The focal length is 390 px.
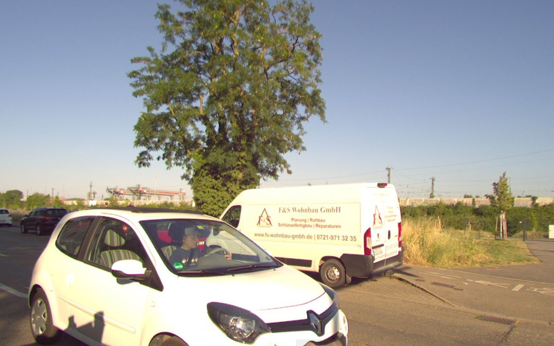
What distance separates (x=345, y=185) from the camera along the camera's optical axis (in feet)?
30.2

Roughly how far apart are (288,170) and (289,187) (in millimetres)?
11829

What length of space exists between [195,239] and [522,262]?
14.7 meters

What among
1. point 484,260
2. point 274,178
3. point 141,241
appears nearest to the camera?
point 141,241

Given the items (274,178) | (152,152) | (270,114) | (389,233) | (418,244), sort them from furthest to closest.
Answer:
(274,178)
(152,152)
(270,114)
(418,244)
(389,233)

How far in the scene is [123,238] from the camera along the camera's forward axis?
13.3 ft

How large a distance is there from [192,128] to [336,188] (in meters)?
16.7

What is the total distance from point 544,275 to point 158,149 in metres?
19.5

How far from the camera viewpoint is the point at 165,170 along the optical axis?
74.3 feet

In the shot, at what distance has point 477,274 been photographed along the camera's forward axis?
1119 cm

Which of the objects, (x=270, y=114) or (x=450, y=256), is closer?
(x=450, y=256)

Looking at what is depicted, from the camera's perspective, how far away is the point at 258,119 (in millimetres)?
23116

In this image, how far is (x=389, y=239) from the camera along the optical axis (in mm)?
9538

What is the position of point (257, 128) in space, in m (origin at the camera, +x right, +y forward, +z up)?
(-1.06, 20.68, 2.31)

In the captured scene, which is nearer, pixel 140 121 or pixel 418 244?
pixel 418 244

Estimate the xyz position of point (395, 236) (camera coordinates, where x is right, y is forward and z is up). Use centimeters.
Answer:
(298, 988, -156)

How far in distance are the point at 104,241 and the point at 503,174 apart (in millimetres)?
36536

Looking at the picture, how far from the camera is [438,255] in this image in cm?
1328

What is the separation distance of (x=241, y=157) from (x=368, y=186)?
1270 cm

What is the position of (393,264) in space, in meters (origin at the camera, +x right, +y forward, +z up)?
(2.87, 9.71, -2.21)

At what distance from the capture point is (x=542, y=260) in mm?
15838

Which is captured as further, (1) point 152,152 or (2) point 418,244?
(1) point 152,152

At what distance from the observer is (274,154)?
21.1 meters
